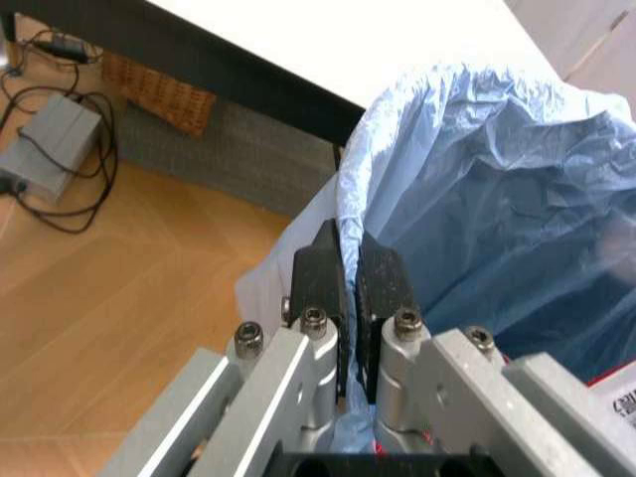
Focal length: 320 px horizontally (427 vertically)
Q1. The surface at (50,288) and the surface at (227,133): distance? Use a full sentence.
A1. The distance separating the surface at (50,288) and the surface at (227,133) is roughly 57.5 cm.

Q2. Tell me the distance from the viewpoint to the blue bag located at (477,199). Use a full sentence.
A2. The image puts the blue bag located at (477,199) at a depth of 18.9 cm.

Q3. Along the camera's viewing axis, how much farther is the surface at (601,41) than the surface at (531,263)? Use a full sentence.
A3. Subtracting the depth of the surface at (531,263) from that of the surface at (601,41) gives 88.9 cm.

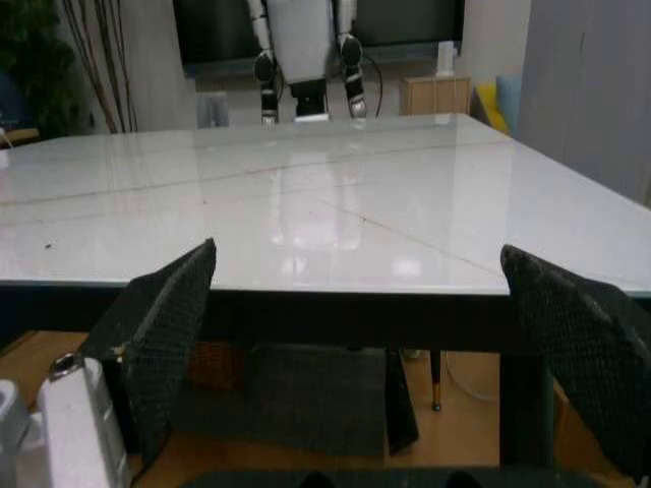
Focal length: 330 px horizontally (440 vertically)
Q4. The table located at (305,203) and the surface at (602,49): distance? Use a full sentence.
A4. The distance separating the table located at (305,203) and the surface at (602,49) is roughly 116.4 cm.

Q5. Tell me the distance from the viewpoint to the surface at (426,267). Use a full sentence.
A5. The image puts the surface at (426,267) at a depth of 22.2 cm.

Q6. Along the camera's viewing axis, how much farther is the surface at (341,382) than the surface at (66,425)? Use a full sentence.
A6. Subtracting the depth of the surface at (66,425) from that of the surface at (341,382) gives 104.4 cm.

